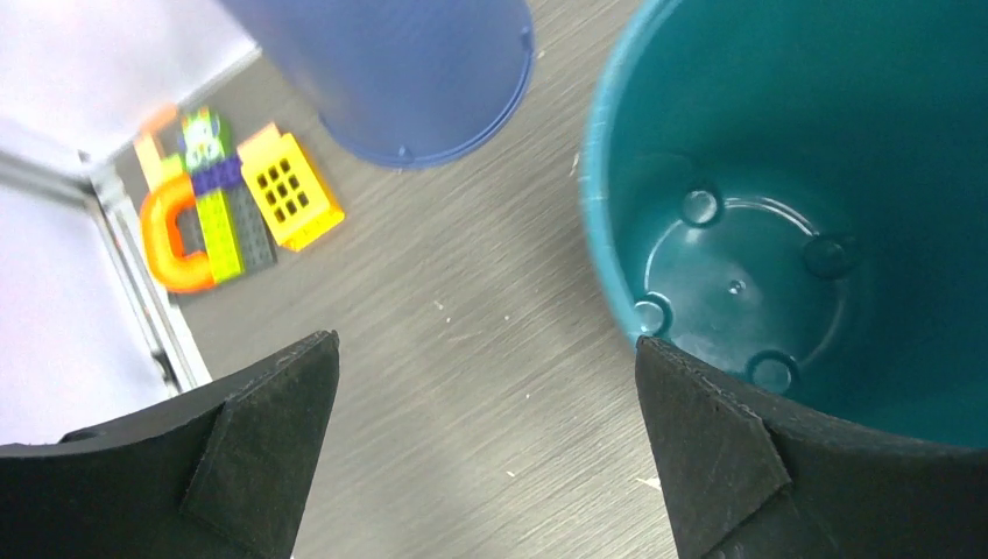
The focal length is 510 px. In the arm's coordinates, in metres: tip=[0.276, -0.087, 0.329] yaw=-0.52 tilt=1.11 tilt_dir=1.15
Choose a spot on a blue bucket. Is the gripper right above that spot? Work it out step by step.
Blue bucket: at (409, 70)
Going straight down, the gripper lands at: (561, 379)
Gap right in the image ≈ -0.097 m
Gap up in the image ≈ 0.226 m
Image right, in the arm's axes = (cos(yaw), sin(yaw)) = (cos(-0.52), sin(-0.52)) = (0.868, -0.497)
Image up, in the arm's axes = (-sin(yaw), cos(yaw)) = (0.497, 0.868)
Move = gap right × image right + gap up × image up = -0.097 × (0.868, -0.497) + 0.226 × (0.497, 0.868) = (0.028, 0.244) m
Target = tip + move = (0.276, -0.087) + (0.028, 0.244) = (0.304, 0.157) m
Length of the move = √(0.028² + 0.244²) = 0.246 m
Lined up (within 0.02 m)? 0.246 ≥ 0.02, so no
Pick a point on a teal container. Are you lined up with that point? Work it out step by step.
Teal container: at (783, 195)
Going straight down, the gripper lands at: (561, 379)
Gap right in the image ≈ 0.191 m
Gap up in the image ≈ 0.148 m
Image right, in the arm's axes = (cos(yaw), sin(yaw)) = (cos(-0.52), sin(-0.52)) = (0.868, -0.497)
Image up, in the arm's axes = (-sin(yaw), cos(yaw)) = (0.497, 0.868)
Move = gap right × image right + gap up × image up = 0.191 × (0.868, -0.497) + 0.148 × (0.497, 0.868) = (0.239, 0.034) m
Target = tip + move = (0.276, -0.087) + (0.239, 0.034) = (0.515, -0.053) m
Length of the move = √(0.239² + 0.034²) = 0.241 m
Lined up (within 0.02 m)? 0.241 ≥ 0.02, so no
